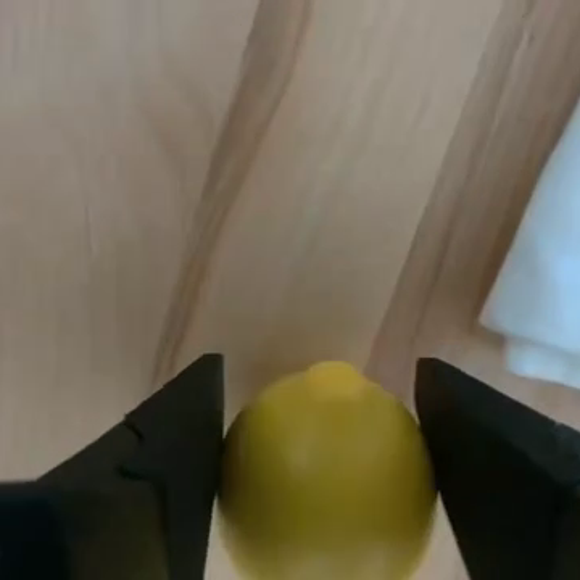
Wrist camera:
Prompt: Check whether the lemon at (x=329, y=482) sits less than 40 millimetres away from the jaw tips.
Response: yes

